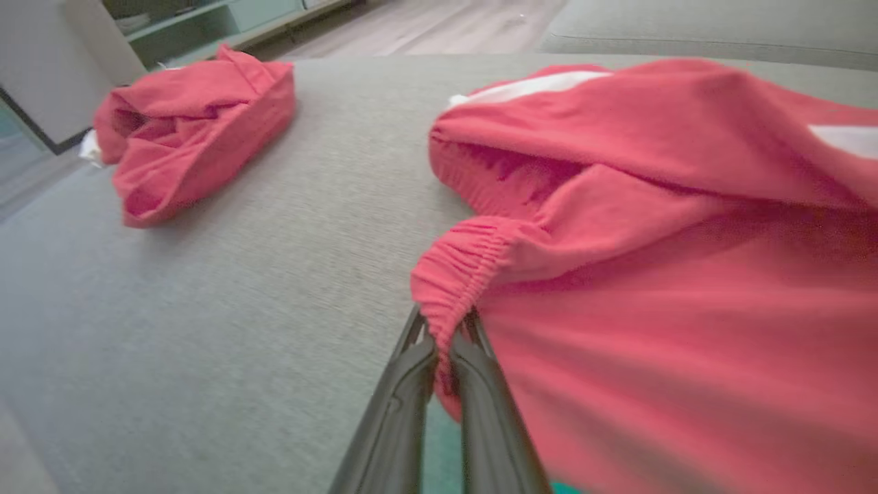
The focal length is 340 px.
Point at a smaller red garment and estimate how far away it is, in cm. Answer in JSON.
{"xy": [184, 124], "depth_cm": 25.9}
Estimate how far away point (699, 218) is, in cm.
11.8
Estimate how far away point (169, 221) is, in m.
0.220
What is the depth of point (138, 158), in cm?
24.4
